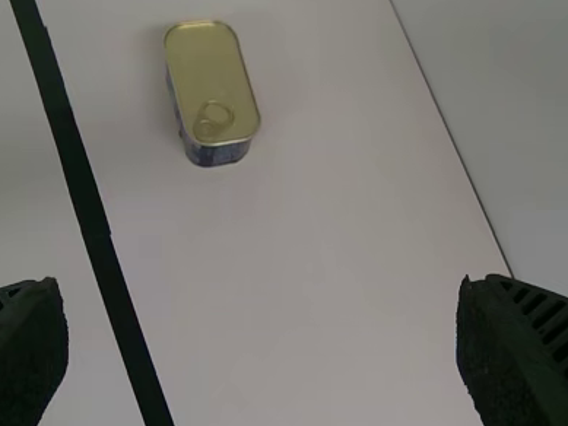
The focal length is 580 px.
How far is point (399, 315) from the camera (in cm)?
45.4
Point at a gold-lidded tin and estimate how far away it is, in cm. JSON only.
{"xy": [206, 73], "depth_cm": 41.8}
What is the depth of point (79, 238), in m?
0.412
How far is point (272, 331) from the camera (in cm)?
42.7
